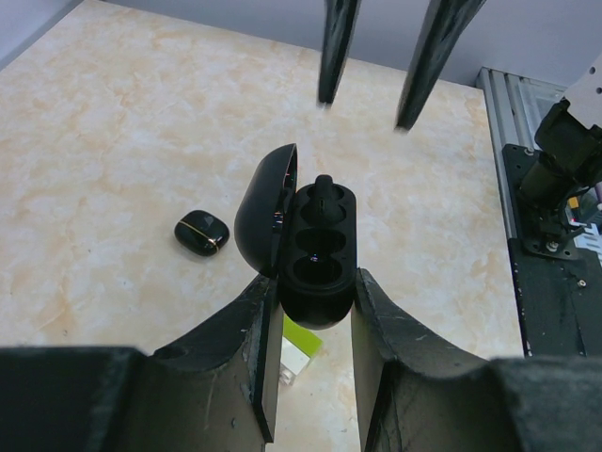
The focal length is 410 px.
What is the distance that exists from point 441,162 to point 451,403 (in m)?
0.568

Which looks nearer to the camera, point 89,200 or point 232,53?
point 89,200

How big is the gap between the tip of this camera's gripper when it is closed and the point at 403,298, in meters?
0.306

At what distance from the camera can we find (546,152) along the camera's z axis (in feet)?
1.529

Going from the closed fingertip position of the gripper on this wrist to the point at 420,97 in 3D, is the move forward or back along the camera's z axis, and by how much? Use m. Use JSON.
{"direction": "back", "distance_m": 0.034}

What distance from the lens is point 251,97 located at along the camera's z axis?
60.0 cm

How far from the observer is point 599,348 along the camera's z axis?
0.415 meters

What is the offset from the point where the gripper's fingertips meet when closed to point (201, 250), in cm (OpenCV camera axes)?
(-10.6, 0.5, 27.1)

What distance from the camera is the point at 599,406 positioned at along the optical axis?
1.19 inches

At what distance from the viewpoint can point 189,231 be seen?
42.3 cm

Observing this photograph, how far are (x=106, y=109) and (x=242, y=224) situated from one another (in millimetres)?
512

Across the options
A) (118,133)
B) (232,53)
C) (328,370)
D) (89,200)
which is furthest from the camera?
(232,53)

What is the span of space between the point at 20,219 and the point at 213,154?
0.724ft

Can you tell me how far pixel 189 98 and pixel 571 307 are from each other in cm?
55.5

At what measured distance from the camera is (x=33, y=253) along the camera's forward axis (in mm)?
410

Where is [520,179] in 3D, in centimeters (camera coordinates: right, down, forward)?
(30.3, -6.4, 54.8)

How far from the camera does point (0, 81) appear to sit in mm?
554

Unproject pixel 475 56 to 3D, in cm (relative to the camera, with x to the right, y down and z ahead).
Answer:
(31.8, -30.7, 72.4)

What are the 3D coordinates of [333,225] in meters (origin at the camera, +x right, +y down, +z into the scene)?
(0.011, 0.000, 0.135)

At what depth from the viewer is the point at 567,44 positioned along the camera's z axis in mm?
676

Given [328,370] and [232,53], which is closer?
[328,370]

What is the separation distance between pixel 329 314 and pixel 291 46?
668 millimetres

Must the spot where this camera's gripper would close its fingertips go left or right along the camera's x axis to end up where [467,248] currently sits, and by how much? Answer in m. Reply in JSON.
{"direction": "right", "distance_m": 0.196}

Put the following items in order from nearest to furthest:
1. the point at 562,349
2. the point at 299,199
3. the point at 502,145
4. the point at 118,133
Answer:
the point at 299,199, the point at 562,349, the point at 118,133, the point at 502,145

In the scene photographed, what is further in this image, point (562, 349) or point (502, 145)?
point (502, 145)

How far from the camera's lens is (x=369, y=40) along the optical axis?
2.358 ft

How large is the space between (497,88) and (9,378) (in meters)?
0.804
